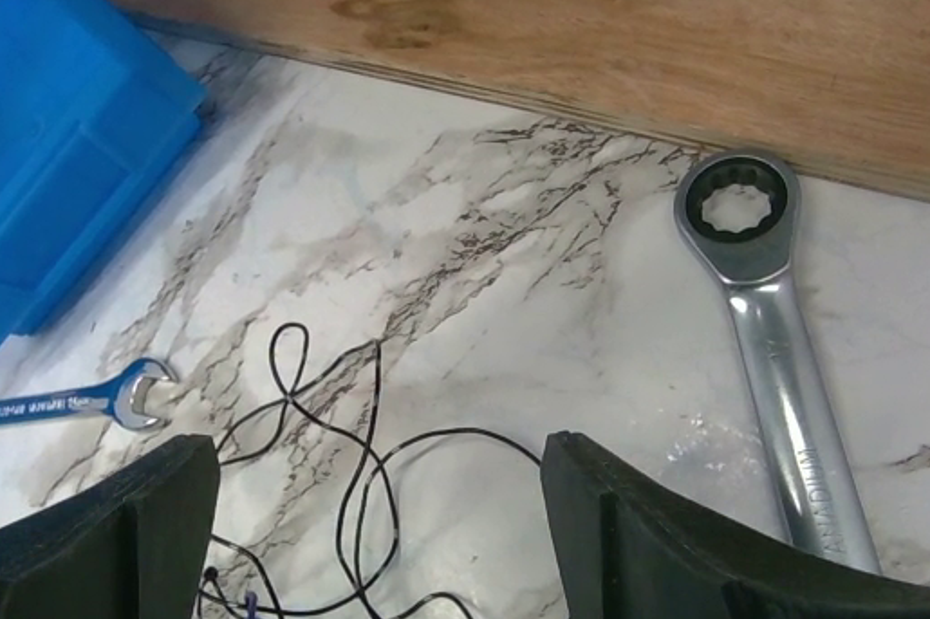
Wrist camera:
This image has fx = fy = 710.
1. If the arm was aimed at the ratchet wrench at (x=773, y=356) but stopped at the spanner at (x=51, y=406), on which side of its target did it miss, left or right?
Left
2. Taking x as the pixel column, increasing rightward, which object would argmax over x return: the spanner at (x=51, y=406) or the ratchet wrench at (x=773, y=356)?
The ratchet wrench
3. By the rule that equal-sized things look smaller with distance, which of two equal-sized objects at these positions would seem largest, the spanner at (x=51, y=406) or the ratchet wrench at (x=773, y=356)?
The ratchet wrench
4. If the spanner at (x=51, y=406) and the ratchet wrench at (x=773, y=356) were slid sideways until both sat on one line of sight from the camera, which would be hidden behind the other, the ratchet wrench at (x=773, y=356) or the spanner at (x=51, y=406)?
The spanner
